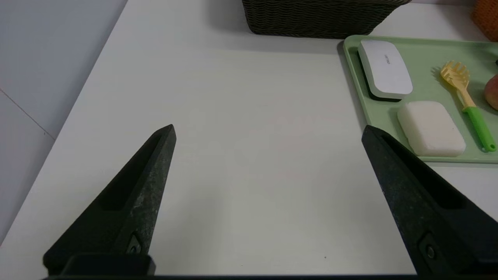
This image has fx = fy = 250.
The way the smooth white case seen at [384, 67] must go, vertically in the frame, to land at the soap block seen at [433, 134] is down.
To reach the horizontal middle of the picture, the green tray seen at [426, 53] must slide left.
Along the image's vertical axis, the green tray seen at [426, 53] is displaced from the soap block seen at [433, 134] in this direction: up.
